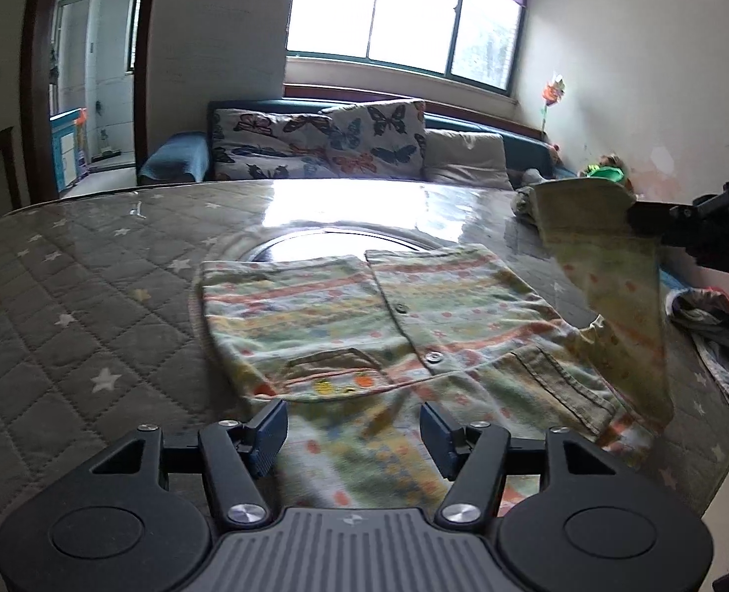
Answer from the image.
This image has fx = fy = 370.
Estimate how far from the lens the spot at (654, 279) is. [centimetres] Number only.
17.0

Point to the quilted table, then give the depth in centimetres. Don't guess: give N/A if it isn't shown.
(80, 292), 28.1 cm

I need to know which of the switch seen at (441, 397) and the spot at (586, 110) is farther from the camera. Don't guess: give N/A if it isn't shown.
N/A

What distance is the spot at (483, 167) from the camera at? [centimetres] Number only.
208.5

